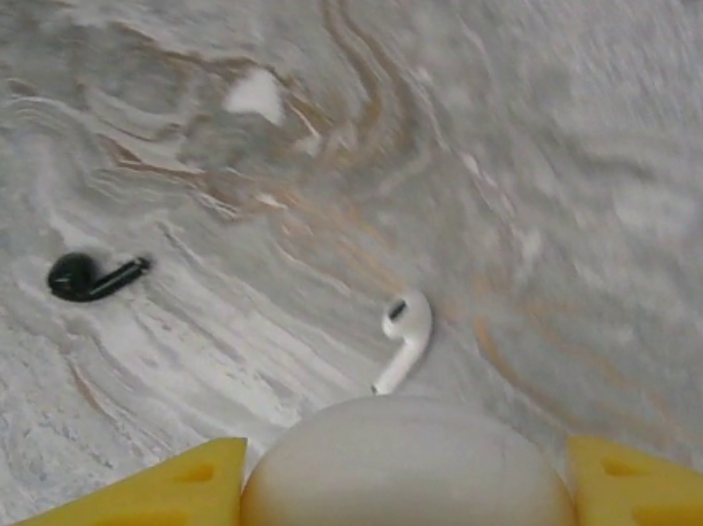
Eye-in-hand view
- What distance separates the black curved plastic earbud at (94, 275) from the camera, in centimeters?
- Approximately 21.9 centimeters.
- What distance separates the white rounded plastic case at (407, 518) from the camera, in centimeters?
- Approximately 7.6 centimeters.
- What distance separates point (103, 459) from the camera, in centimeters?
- Approximately 20.9 centimeters.
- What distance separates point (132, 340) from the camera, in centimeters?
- Approximately 21.3 centimeters.
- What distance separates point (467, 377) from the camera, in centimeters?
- Approximately 18.3 centimeters.
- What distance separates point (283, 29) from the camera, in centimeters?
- Approximately 21.6 centimeters.
